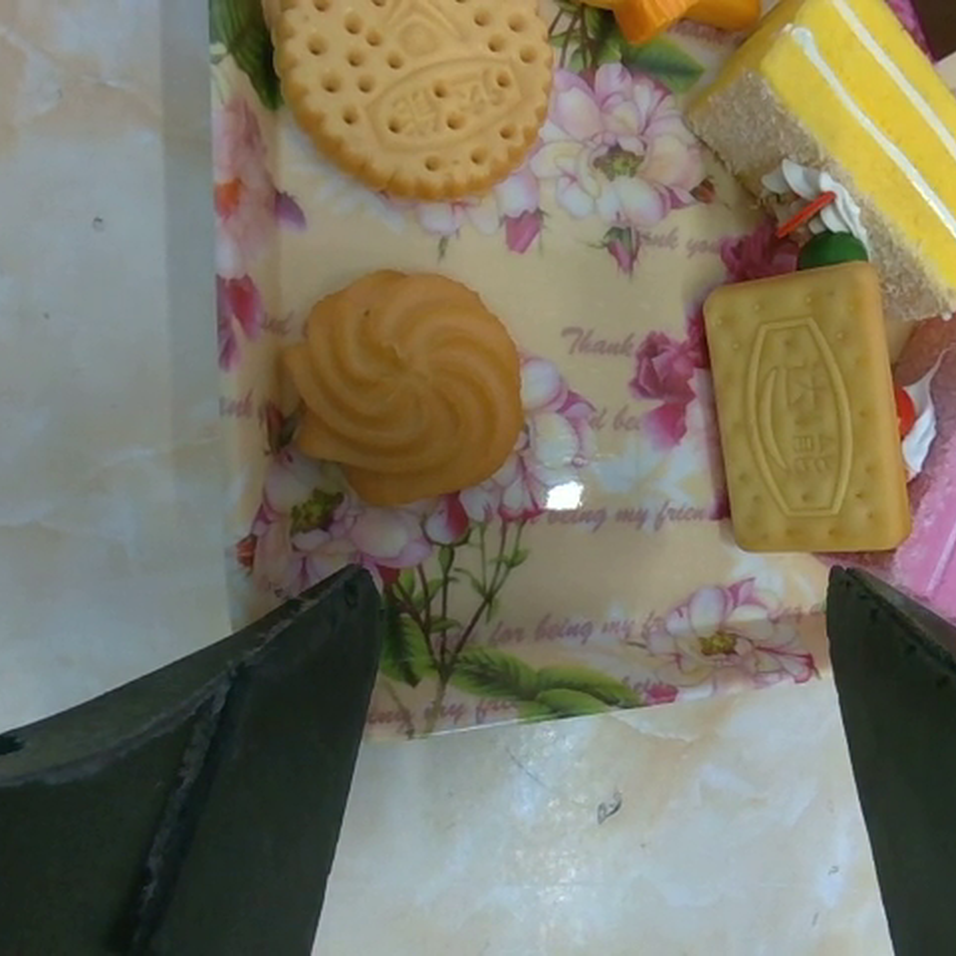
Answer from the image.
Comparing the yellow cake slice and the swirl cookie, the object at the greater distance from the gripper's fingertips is the yellow cake slice.
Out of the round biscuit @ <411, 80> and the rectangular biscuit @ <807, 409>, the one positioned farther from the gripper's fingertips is the round biscuit.
